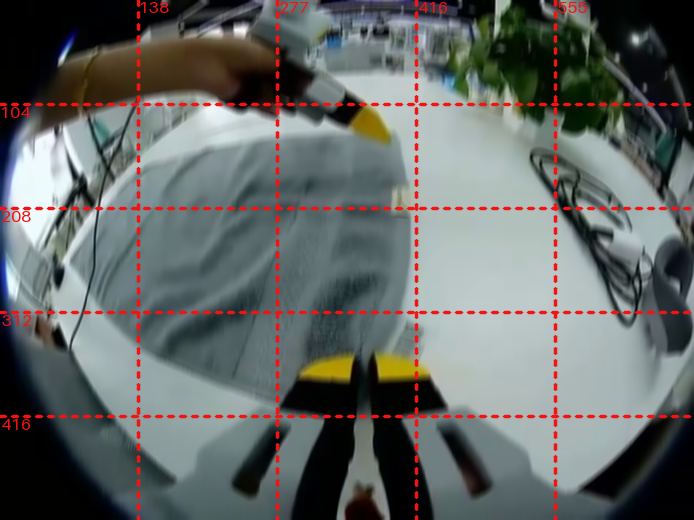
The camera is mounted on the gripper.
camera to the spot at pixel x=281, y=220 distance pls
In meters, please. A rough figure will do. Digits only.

0.20

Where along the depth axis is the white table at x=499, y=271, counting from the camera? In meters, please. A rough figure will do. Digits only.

0.16

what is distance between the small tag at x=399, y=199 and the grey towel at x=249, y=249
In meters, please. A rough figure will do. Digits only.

0.14

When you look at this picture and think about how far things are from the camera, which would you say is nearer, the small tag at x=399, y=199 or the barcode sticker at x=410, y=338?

barcode sticker

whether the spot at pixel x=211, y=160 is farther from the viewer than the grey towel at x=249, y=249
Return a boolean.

True

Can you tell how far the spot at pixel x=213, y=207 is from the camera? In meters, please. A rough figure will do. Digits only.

0.22

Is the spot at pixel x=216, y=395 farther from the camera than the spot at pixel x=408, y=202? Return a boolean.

False

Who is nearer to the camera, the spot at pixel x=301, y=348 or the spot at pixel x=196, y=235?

spot at pixel x=301, y=348

